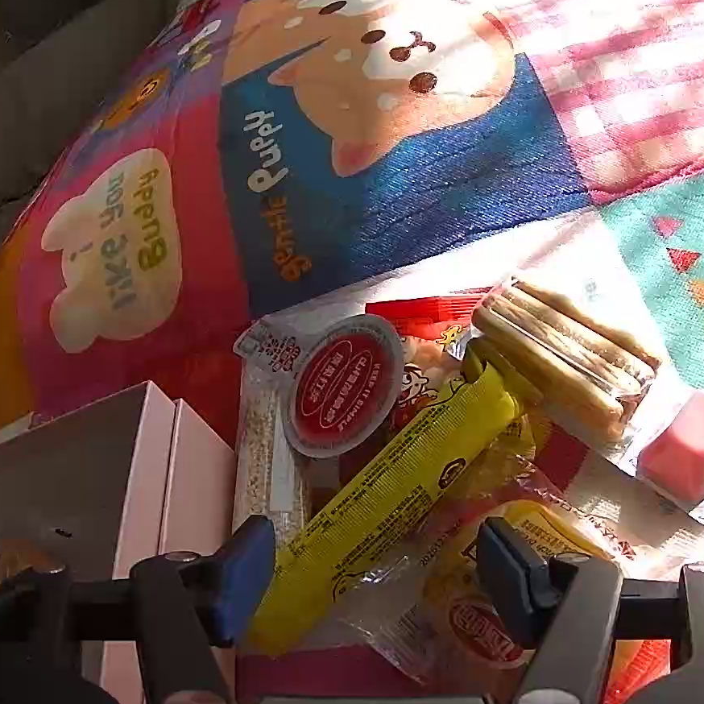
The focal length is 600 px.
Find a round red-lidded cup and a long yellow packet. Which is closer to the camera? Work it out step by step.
Round red-lidded cup: pixel (340, 391), depth ≈ 23.7 cm
Long yellow packet: pixel (395, 496), depth ≈ 19.6 cm
Depths: 19.6 < 23.7
Closer to the camera: long yellow packet
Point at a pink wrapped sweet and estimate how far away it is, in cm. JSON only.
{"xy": [689, 448], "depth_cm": 17.3}
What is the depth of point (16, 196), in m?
1.182
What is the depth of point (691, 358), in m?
0.216
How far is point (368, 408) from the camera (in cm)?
22.4
